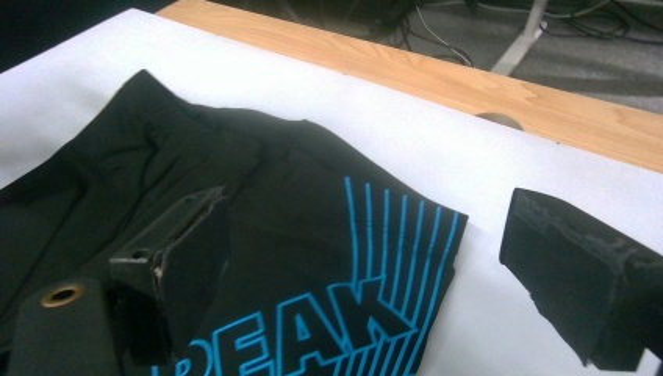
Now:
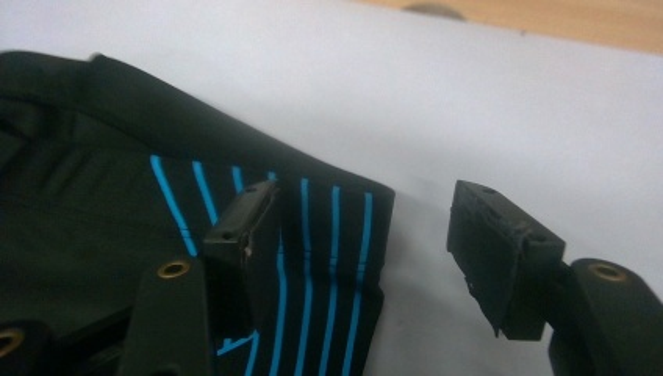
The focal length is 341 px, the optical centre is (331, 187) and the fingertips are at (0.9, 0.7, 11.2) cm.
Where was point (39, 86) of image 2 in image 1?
[270, 133]
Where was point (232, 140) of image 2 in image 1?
[374, 177]
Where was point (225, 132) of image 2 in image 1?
[372, 172]
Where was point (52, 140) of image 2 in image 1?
[284, 162]
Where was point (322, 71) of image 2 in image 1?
[425, 146]
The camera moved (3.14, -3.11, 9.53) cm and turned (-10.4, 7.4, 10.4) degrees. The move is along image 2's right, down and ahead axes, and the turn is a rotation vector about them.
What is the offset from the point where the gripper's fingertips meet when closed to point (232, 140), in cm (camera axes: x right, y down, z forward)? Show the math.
Same point in image 1: (374, 177)
Lens distortion: small
Corrected for the turn = (374, 177) rotated by (10.4, -7.4, -10.4) degrees = (322, 111)
Parallax in x = 322 - 232 = 90 px
Pixels from centre = 322 - 331 = -9 px
Depth = (focal length * move right - pixels from centre * move ahead) / parallax = (341 * 3.14 - (-9) * 9.53) / 90 = (1070.74 - (-85.77)) / 90 = 1156.51 / 90 = 12.9 cm
Right of the camera = (x - centre x) * depth / focal length = (232 - 331) * 12.9 / 341 = -3.7 cm
Down from the camera = (y - centre y) * depth / focal length = (140 - 187) * 12.9 / 341 = -1.8 cm
Offset = (right, down, depth) - fingertips = (-3.7, -1.8, 12.9) - (0.9, 0.7, 11.2) = (-4.6, -2.5, 1.7) cm
If I closed now, would that point be between the fingertips? no
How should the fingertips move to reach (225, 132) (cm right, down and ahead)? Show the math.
Same point in image 1: (372, 172)
Lens distortion: small
Corrected for the turn = (372, 172) rotated by (10.4, -7.4, -10.4) degrees = (319, 106)
Parallax in x = 319 - 225 = 94 px
Pixels from centre = 319 - 331 = -12 px
Depth = (focal length * move right - pixels from centre * move ahead) / parallax = (341 * 3.14 - (-12) * 9.53) / 94 = (1070.74 - (-114.36)) / 94 = 1185.1 / 94 = 12.6 cm
Right of the camera = (x - centre x) * depth / focal length = (225 - 331) * 12.6 / 341 = -3.9 cm
Down from the camera = (y - centre y) * depth / focal length = (132 - 187) * 12.6 / 341 = -2.0 cm
Offset = (right, down, depth) - fingertips = (-3.9, -2.0, 12.6) - (0.9, 0.7, 11.2) = (-4.8, -2.7, 1.4) cm
If I closed now, would that point be between the fingertips? no
